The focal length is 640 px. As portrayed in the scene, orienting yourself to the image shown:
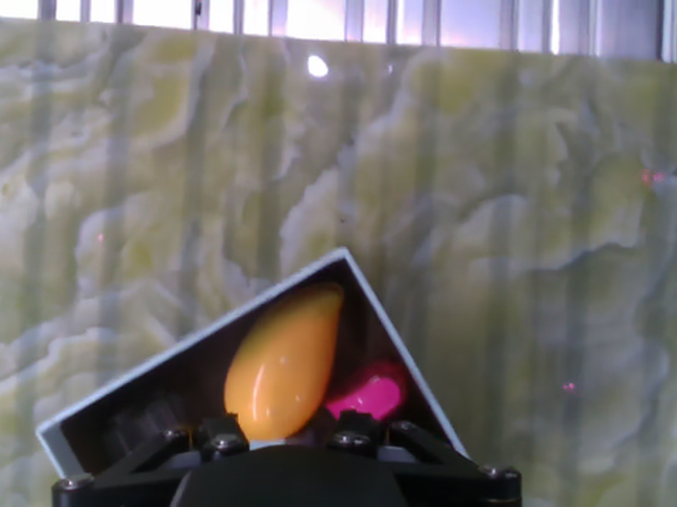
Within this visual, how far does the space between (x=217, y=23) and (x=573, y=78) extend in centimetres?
18.1

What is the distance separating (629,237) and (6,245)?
0.314 metres

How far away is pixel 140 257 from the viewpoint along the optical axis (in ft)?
1.043

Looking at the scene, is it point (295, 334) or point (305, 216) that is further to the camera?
point (305, 216)

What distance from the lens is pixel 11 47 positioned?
31.4cm

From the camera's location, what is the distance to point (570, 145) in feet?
1.079

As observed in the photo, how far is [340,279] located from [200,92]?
118 mm

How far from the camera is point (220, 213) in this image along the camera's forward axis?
1.050 ft

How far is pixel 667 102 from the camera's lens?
1.086 feet

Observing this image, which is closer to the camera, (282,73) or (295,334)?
(295,334)

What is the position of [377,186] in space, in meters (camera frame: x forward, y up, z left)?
(0.324, 0.034, -0.020)

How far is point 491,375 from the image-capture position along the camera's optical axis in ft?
1.076

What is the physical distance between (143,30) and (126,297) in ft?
0.446

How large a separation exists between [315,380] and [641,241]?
178 mm

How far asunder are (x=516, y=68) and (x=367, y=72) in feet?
0.246

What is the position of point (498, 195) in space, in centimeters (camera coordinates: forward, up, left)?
(32.7, 3.0, -8.0)

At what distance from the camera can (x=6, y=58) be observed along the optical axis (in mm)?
314

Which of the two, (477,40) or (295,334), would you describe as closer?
(295,334)

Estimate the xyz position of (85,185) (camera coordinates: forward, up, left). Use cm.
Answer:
(31.6, 3.5, 12.8)

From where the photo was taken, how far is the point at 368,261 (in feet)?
1.063

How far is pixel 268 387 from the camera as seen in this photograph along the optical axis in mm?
287
